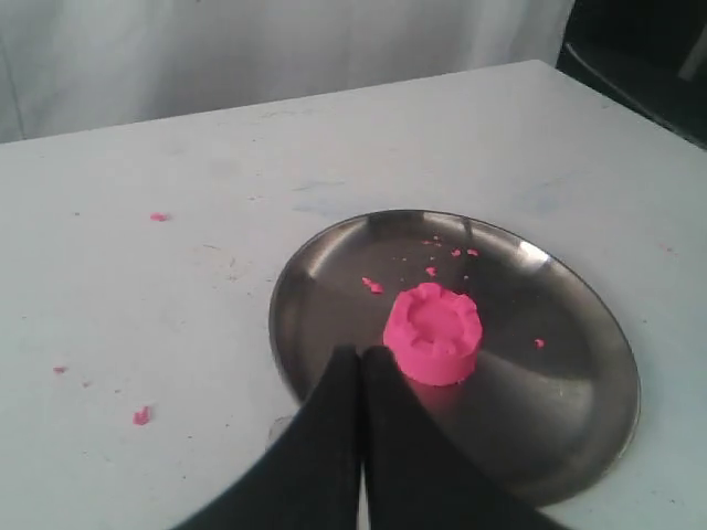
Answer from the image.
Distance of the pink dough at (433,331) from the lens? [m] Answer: Roughly 0.358 m
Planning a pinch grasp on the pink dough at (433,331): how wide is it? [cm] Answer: Roughly 5.9 cm
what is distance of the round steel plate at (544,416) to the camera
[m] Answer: Roughly 0.353 m
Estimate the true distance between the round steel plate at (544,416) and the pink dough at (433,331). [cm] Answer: Roughly 8.8 cm
